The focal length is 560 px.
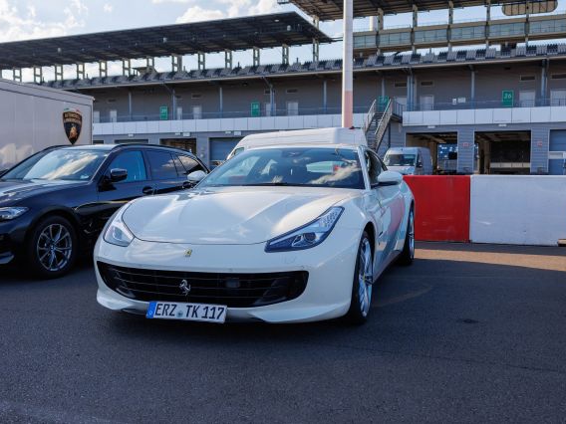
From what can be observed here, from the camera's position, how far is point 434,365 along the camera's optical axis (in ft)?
11.1

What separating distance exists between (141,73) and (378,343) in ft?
182

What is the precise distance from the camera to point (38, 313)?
14.7ft

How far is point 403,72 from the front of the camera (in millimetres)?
42045

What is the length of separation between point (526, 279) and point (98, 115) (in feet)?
162

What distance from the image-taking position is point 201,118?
1781 inches

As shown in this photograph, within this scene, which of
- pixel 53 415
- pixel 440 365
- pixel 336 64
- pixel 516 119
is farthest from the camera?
pixel 336 64

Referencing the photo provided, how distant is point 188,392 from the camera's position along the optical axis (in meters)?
2.95

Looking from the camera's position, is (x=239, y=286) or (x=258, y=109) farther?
(x=258, y=109)

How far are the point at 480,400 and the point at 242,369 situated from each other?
1313mm

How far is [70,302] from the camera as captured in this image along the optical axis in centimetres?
488

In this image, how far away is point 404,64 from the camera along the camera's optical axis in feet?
132

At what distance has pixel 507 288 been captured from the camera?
5.66 m

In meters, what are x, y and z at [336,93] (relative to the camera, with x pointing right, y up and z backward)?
(4.22, 9.43, -44.51)

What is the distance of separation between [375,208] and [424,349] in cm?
144

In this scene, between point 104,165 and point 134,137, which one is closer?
point 104,165

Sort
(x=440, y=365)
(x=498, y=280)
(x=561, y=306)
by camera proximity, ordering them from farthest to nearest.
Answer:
(x=498, y=280), (x=561, y=306), (x=440, y=365)

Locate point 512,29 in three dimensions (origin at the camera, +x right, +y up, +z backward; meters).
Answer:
(19.20, 15.29, -47.30)

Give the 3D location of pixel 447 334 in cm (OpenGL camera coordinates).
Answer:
(118, -88, -402)

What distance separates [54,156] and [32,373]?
183 inches

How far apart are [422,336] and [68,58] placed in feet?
187

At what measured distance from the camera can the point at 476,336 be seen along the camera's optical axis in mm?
3981

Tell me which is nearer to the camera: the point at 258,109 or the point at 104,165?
the point at 104,165
